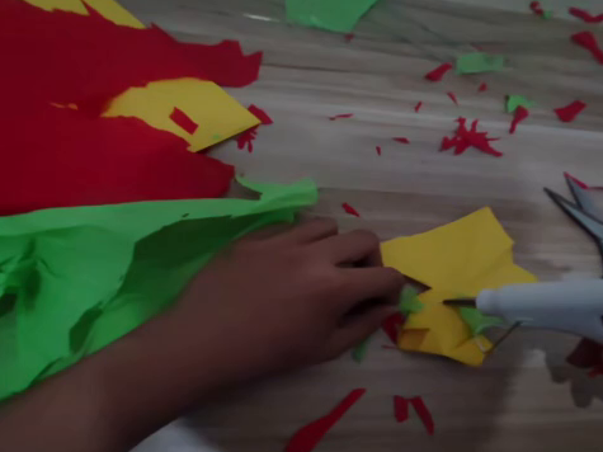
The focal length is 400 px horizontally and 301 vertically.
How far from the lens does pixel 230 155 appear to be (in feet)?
0.868

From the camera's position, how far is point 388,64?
318 millimetres

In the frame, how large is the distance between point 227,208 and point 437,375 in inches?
6.72

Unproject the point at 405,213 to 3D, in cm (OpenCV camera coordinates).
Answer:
(6.8, -0.9, 26.3)

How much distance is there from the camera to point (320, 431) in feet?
0.611

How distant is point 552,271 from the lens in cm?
25.7

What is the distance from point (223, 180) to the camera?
25.1cm

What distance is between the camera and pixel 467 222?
252 millimetres

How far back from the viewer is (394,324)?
0.221 metres

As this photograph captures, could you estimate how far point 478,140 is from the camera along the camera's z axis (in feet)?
0.966

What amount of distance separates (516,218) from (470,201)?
3.6cm

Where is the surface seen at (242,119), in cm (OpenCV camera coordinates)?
(-3.6, -8.6, 27.6)

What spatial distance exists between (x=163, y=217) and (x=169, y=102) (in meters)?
0.118

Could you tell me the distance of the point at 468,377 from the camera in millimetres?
212

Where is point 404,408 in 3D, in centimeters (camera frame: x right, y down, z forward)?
(5.8, 13.5, 19.7)

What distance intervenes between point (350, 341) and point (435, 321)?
5.9 centimetres
